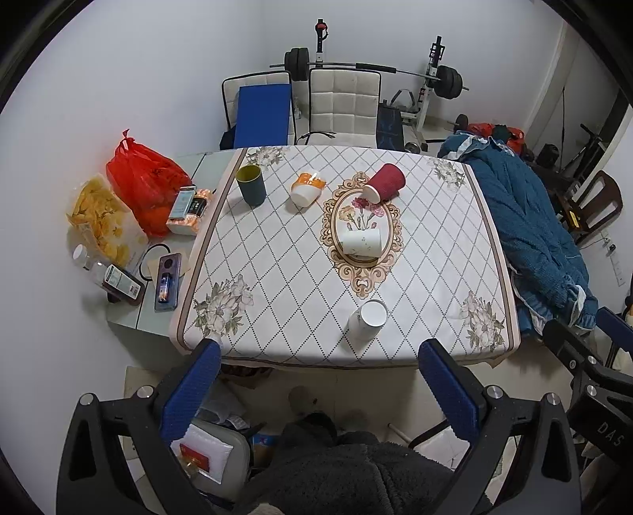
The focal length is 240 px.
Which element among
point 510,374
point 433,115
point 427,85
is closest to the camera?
point 510,374

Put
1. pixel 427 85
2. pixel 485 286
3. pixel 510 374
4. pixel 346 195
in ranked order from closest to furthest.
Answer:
pixel 485 286
pixel 346 195
pixel 510 374
pixel 427 85

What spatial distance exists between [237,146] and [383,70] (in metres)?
1.471

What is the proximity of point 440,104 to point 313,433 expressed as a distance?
302.5 centimetres

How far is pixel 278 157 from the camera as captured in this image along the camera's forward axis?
78.3 centimetres

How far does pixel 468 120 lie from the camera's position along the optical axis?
202.6cm

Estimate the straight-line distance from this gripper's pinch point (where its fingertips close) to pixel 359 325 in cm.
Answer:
35.5

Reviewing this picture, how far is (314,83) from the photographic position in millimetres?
1082

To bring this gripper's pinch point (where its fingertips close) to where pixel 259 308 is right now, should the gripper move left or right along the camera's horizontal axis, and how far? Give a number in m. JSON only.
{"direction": "left", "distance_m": 0.137}

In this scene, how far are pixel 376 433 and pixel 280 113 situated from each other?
1750 millimetres

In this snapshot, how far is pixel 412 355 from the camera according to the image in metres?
0.489

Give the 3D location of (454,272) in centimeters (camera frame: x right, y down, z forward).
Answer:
(36.2, 0.9, 57.9)

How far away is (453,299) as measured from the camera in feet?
1.789

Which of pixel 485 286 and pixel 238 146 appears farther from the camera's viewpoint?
pixel 238 146

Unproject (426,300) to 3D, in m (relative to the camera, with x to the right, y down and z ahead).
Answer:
(0.260, 0.077, 0.545)

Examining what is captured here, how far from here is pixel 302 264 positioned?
23.36 inches

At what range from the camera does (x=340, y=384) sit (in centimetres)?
112.1

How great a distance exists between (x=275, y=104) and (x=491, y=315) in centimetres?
136.0

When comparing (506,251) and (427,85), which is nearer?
(506,251)

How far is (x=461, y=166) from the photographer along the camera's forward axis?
0.779 m

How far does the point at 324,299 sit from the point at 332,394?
0.780m

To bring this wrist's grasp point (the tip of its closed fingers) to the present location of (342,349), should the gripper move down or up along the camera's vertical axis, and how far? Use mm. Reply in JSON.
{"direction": "down", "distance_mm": 137}

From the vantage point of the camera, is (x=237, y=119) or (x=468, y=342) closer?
(x=468, y=342)

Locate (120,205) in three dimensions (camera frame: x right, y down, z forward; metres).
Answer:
(-0.540, -0.173, 0.483)

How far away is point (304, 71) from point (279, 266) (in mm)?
1875

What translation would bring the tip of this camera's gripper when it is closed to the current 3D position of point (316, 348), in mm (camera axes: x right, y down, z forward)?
(-5, 135, 371)

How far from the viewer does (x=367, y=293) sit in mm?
558
